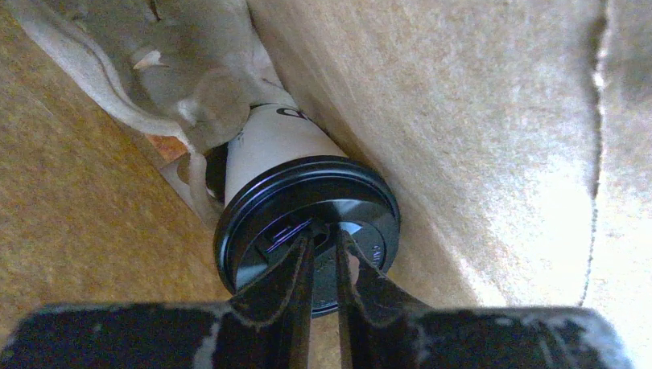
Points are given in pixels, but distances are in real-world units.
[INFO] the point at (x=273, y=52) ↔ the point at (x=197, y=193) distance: 3.6 inches
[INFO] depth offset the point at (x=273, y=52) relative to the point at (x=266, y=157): 1.0 inches
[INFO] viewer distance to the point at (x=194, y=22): 7.0 inches
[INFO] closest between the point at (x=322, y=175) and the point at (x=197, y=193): the point at (x=322, y=175)
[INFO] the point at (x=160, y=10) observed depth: 6.8 inches
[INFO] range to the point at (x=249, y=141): 7.4 inches
